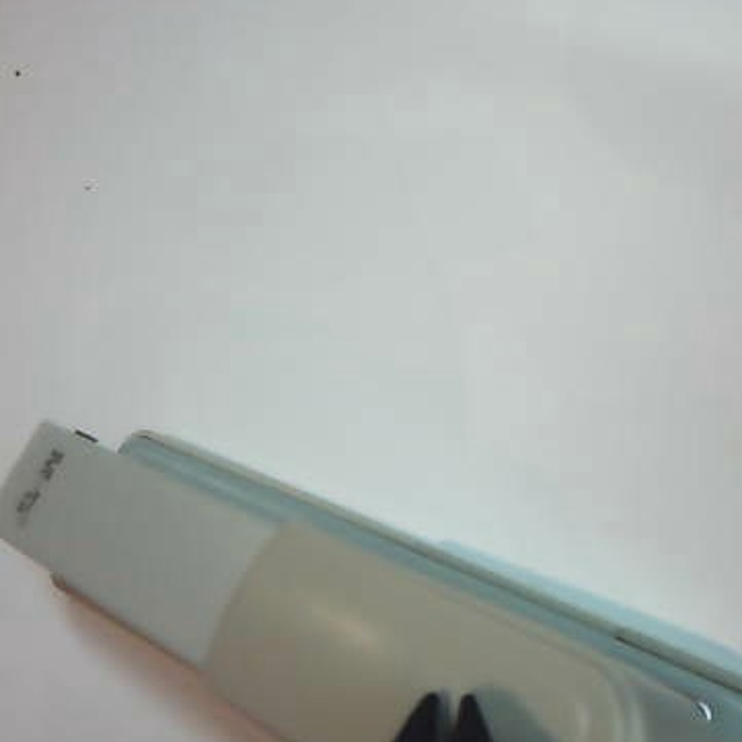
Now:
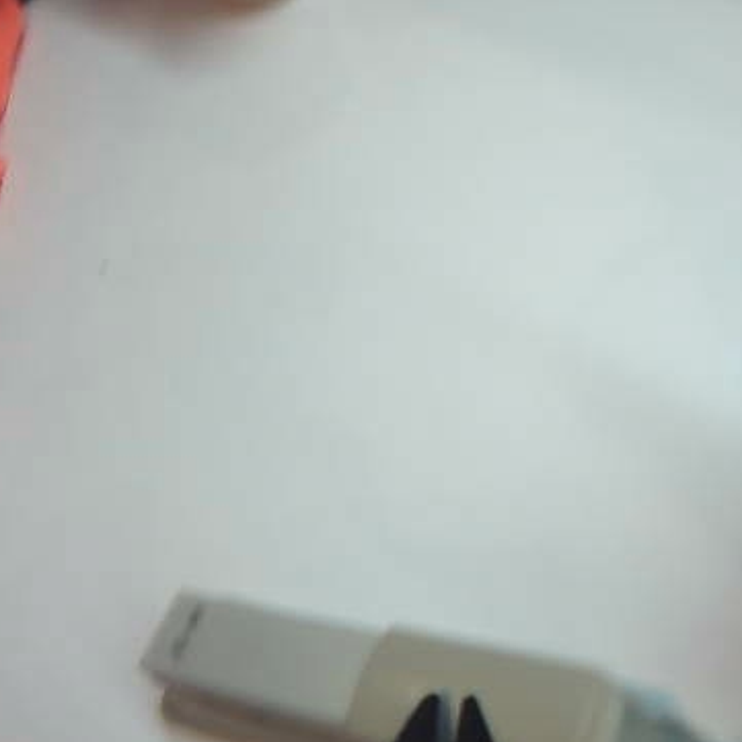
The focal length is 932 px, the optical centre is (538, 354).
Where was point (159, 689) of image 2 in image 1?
[67, 564]
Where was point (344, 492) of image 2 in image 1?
[283, 284]
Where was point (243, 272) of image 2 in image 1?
[164, 37]
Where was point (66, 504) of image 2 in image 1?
out of view
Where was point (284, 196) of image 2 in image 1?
out of view
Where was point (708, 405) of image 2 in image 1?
out of view
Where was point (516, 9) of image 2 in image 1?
out of view
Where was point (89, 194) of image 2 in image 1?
out of view
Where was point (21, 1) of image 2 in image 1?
out of view
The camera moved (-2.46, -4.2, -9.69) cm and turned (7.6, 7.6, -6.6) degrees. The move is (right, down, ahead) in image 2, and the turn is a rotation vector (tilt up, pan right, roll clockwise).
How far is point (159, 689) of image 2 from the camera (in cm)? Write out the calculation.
Match in image 1: (67, 564)
Lens distortion: small
Corrected for the turn = (67, 564) rotated by (-7.6, -7.6, 6.6) degrees = (-155, 652)
Disparity in x = -155 - 159 = -314 px
Pixels from centre = -155 - 538 = -693 px
Depth = (focal length * move right - pixels from centre * move ahead) / disparity = (932 * (-2.46) - (-693) * (-9.69)) / (-314) = (-2292.72 - 6715.17) / (-314) = -9007.89 / (-314) = 28.7 cm
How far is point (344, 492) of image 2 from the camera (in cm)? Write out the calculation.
Match in image 1: (283, 284)
Lens distortion: small
Corrected for the turn = (283, 284) rotated by (-7.6, -7.6, 6.6) degrees = (149, 370)
Disparity in x = 149 - 344 = -195 px
Pixels from centre = 149 - 538 = -389 px
Depth = (focal length * move right - pixels from centre * move ahead) / disparity = (932 * (-2.46) - (-389) * (-9.69)) / (-195) = (-2292.72 - 3769.41) / (-195) = -6062.13 / (-195) = 31.1 cm
